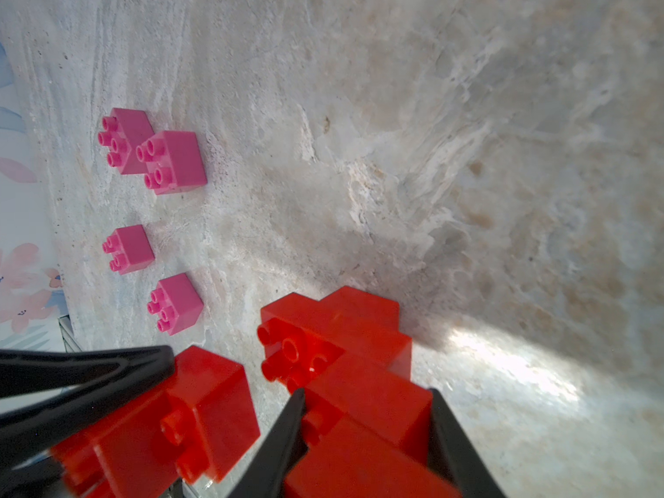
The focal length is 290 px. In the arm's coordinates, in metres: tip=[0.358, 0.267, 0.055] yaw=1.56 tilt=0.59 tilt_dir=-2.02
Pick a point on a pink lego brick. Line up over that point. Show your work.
Pink lego brick: pixel (126, 244)
Spot straight below the gripper: (424, 341)
Offset right in the image ≈ -0.259 m
Offset up in the image ≈ 0.008 m
Image right, in the arm's axes = (cos(yaw), sin(yaw)) = (cos(1.56), sin(1.56)) = (0.011, 1.000)
Image up, in the arm's axes = (-sin(yaw), cos(yaw)) = (-1.000, 0.011)
Move = offset right * image right + offset up * image up = -0.259 * (0.011, 1.000) + 0.008 * (-1.000, 0.011) = (-0.011, -0.259) m
Goal = tip + move = (0.358, 0.267) + (-0.011, -0.259) = (0.347, 0.008) m
Distance to move = sqrt((-0.011)^2 + (-0.259)^2) = 0.259 m
Lined up before moving (within 0.02 m)? 0.259 >= 0.02, so no
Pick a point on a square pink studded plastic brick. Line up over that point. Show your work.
Square pink studded plastic brick: pixel (128, 130)
Spot straight below the gripper: (424, 341)
Offset right in the image ≈ -0.213 m
Offset up in the image ≈ 0.091 m
Image right, in the arm's axes = (cos(yaw), sin(yaw)) = (cos(1.56), sin(1.56)) = (0.011, 1.000)
Image up, in the arm's axes = (-sin(yaw), cos(yaw)) = (-1.000, 0.011)
Move = offset right * image right + offset up * image up = -0.213 * (0.011, 1.000) + 0.091 * (-1.000, 0.011) = (-0.093, -0.212) m
Goal = tip + move = (0.358, 0.267) + (-0.093, -0.212) = (0.265, 0.055) m
Distance to move = sqrt((-0.093)^2 + (-0.212)^2) = 0.232 m
Lined up before moving (within 0.02 m)? 0.232 >= 0.02, so no
